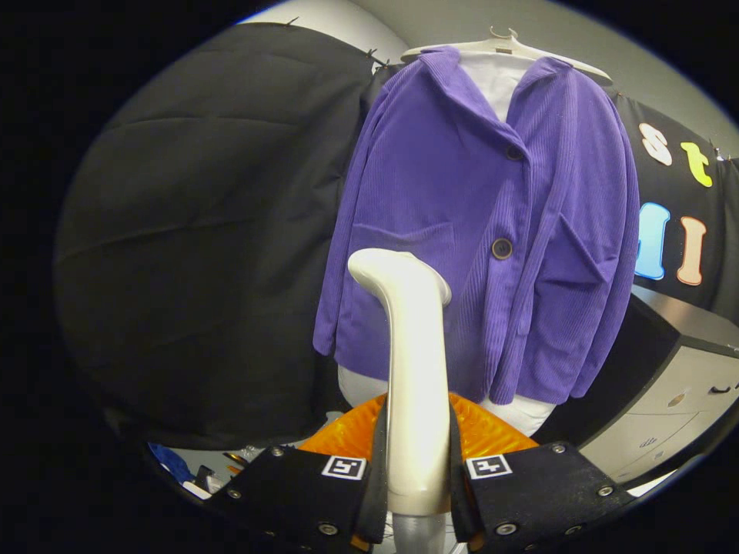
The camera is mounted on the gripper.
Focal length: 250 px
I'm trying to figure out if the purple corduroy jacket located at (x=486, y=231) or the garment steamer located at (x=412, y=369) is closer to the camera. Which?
The garment steamer
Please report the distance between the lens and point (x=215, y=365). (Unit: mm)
Roughly 718 mm
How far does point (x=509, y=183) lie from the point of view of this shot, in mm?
Roughly 209 mm
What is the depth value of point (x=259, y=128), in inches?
Roughly 23 in
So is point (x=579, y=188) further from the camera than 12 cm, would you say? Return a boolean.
True
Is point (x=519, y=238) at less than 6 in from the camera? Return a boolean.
False
